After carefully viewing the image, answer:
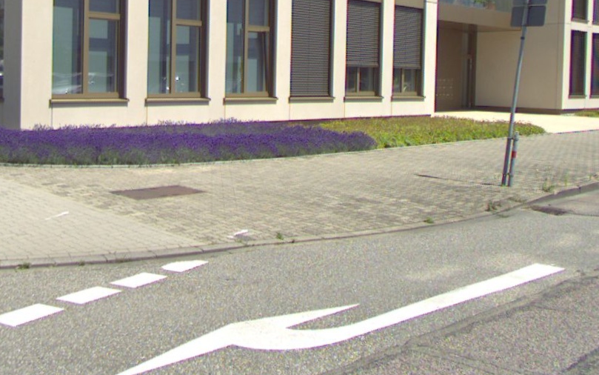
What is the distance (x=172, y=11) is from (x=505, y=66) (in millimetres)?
24512

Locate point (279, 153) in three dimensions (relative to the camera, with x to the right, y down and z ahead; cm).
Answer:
(-41, -64, 1474)

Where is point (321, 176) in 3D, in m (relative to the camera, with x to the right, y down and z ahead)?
(0.33, -0.18, 12.57)

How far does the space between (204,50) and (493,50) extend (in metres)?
23.5

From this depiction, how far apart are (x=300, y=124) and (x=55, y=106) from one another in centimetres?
585

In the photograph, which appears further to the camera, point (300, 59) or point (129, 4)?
point (300, 59)

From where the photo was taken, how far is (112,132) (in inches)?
539

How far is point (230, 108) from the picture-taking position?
1932 cm

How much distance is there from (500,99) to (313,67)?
19.0 metres

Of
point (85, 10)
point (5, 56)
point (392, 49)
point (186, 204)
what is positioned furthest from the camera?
point (392, 49)

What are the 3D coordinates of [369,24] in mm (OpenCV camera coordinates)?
(2198, -5028, 24265)

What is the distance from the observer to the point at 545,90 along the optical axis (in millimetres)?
37511

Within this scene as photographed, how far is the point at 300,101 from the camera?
70.9 ft

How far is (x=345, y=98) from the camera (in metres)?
23.4

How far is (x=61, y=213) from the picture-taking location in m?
8.22

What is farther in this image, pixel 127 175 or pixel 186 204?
pixel 127 175

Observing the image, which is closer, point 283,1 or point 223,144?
point 223,144

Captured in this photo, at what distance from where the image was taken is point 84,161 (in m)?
11.7

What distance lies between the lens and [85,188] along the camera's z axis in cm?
971

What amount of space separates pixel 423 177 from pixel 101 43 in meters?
7.93

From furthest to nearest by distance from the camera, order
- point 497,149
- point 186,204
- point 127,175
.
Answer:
point 497,149 → point 127,175 → point 186,204

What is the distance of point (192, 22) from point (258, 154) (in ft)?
18.4

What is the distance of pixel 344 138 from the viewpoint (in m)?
16.4
